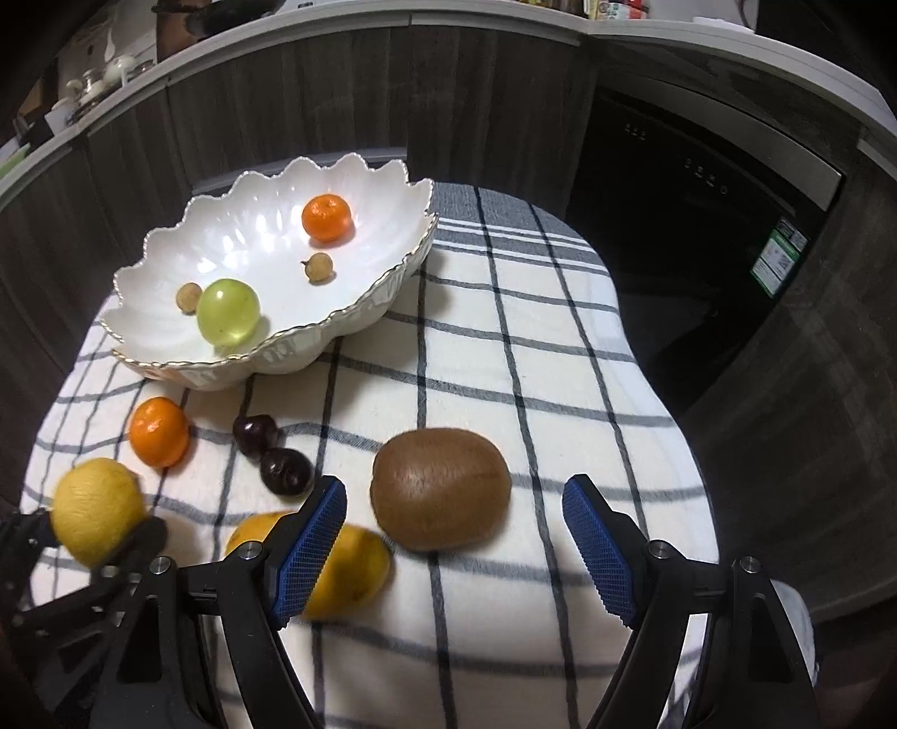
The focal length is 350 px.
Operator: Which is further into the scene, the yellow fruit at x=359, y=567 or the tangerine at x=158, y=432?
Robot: The tangerine is the farther one.
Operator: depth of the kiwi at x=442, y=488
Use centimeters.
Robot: The kiwi at x=442, y=488 sits about 13.2 cm away.
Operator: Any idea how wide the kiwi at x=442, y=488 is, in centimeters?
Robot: About 6.1 cm, judging by the image.
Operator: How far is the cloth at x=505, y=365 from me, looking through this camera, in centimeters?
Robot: It's roughly 23.0 cm from the lens.
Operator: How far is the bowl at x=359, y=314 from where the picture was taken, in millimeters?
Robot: I'd say 182 mm.
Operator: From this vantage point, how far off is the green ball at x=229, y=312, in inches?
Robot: Its depth is about 7.4 in.
